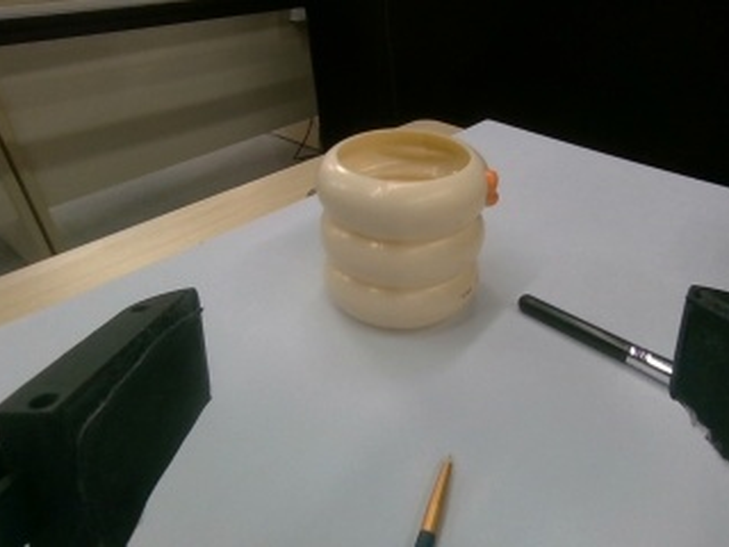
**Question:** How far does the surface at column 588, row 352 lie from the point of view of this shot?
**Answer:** The estimated depth of the surface at column 588, row 352 from the camera is 0.290 meters.

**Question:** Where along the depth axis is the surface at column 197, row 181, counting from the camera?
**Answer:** Looking through the camera, the surface at column 197, row 181 is about 1.605 meters away.

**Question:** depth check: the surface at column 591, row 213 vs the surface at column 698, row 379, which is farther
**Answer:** Between the surface at column 698, row 379 and the surface at column 591, row 213, the one that lies farther from the camera is the surface at column 591, row 213.

